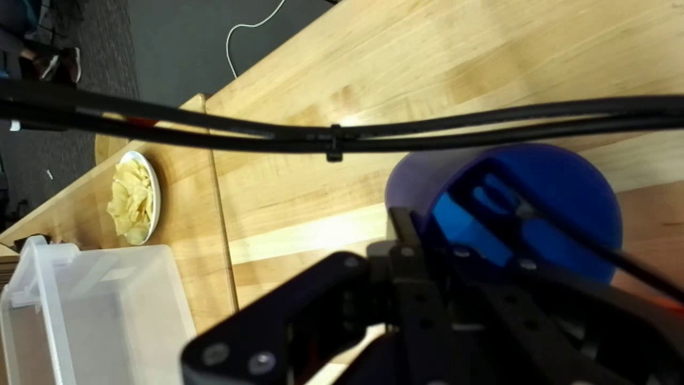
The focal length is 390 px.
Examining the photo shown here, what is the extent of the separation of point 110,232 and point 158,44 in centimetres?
232.4

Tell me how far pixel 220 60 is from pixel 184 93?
1.355ft

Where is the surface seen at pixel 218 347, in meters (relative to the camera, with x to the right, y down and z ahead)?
(-0.027, 0.033, 0.084)

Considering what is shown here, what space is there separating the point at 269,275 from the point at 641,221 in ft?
1.07

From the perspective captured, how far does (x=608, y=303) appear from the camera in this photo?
101 mm

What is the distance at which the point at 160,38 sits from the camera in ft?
8.47

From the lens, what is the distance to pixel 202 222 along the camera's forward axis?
50.2cm

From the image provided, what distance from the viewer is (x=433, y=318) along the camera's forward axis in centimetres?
8.8

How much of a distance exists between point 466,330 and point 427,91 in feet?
0.74

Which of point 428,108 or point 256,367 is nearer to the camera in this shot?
point 256,367

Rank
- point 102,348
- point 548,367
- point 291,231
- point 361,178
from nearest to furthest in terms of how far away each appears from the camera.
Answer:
point 548,367 → point 361,178 → point 291,231 → point 102,348

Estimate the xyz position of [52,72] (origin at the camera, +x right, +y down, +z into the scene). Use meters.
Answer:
(-2.571, -1.060, 3.472)

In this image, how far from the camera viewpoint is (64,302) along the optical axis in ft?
1.39

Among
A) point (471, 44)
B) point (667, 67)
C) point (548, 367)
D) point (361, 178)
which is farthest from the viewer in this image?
point (361, 178)

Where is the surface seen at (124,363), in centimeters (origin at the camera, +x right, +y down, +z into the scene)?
(-35.0, 27.5, 62.9)

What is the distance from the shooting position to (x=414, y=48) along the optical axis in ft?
0.96

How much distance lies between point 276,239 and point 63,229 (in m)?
0.73

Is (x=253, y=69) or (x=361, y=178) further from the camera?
(x=253, y=69)

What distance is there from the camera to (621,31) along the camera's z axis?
0.21m

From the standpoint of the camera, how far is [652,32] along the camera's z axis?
0.667 ft

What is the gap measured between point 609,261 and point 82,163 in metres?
4.40

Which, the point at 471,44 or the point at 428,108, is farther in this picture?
the point at 428,108

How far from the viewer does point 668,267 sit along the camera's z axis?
0.20 meters
